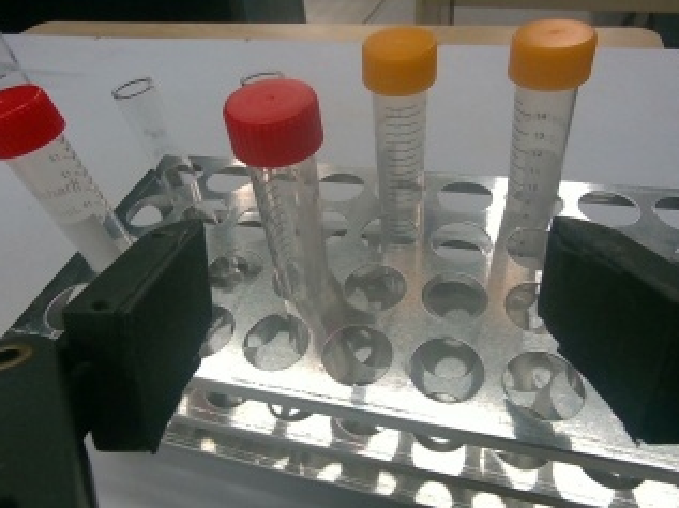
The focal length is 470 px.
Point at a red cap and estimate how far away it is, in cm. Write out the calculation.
Location: (270, 110)
Opposite edges: (228, 130), (319, 116)
Span in pixels = √((319 − 228)² + (130 − 116)²) = 92 px
Physical span ≈ 2.0 cm
Depth = focal length × physical span / span in pixels = 470 × 2.0 / 92 = 10.2 cm
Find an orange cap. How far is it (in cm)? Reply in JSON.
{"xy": [551, 48], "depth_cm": 11.5}
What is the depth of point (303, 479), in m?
0.16
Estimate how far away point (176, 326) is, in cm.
8.1
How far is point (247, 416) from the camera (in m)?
0.15
